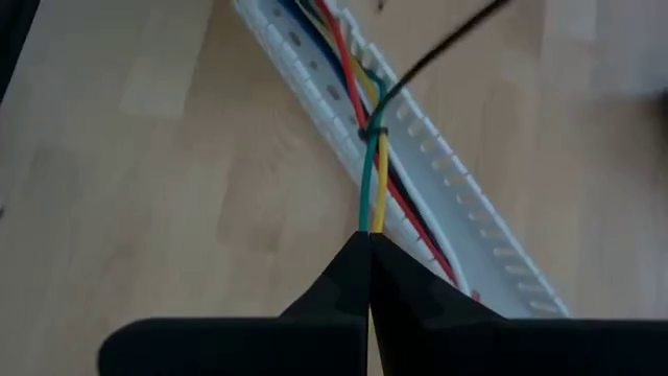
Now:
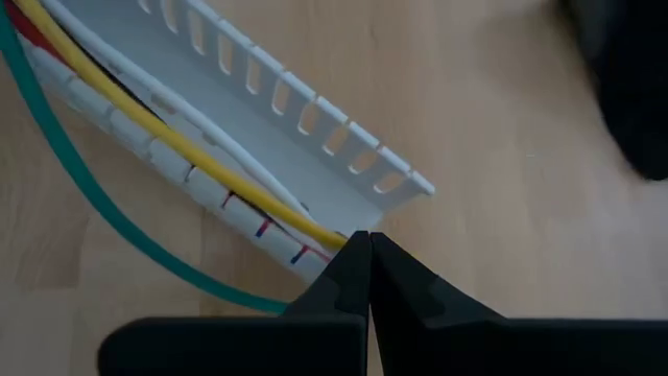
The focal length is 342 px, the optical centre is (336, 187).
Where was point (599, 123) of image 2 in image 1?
[649, 242]
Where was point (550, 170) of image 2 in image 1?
[590, 269]
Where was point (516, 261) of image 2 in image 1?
hidden
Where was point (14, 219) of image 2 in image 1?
[252, 226]
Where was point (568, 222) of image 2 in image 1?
[595, 312]
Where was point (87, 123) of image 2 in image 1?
[293, 180]
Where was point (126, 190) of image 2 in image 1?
[306, 222]
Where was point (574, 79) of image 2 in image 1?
[634, 202]
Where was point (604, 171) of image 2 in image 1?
[642, 281]
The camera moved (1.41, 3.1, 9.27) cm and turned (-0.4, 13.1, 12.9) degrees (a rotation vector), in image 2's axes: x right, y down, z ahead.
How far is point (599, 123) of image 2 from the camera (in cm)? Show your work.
Same point in image 1: (649, 242)
Lens distortion: small
Without the rotation = (649, 242) rotated by (0.4, -13.1, -12.9) degrees = (532, 179)
Parallax in x = 532 - 599 = -67 px
Pixels from centre = 532 - 336 = 196 px
Depth = (focal length * move right - pixels from centre * move ahead) / parallax = (342 * 1.41 - 196 * 9.27) / (-67) = (482.22 - 1816.92) / (-67) = -1334.7 / (-67) = 19.9 cm
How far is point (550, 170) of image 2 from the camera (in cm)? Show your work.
Same point in image 1: (590, 269)
Lens distortion: small
Without the rotation = (590, 269) rotated by (0.4, -13.1, -12.9) degrees = (495, 213)
Parallax in x = 495 - 550 = -55 px
Pixels from centre = 495 - 336 = 159 px
Depth = (focal length * move right - pixels from centre * move ahead) / parallax = (342 * 1.41 - 159 * 9.27) / (-55) = (482.22 - 1473.93) / (-55) = -991.71 / (-55) = 18.0 cm
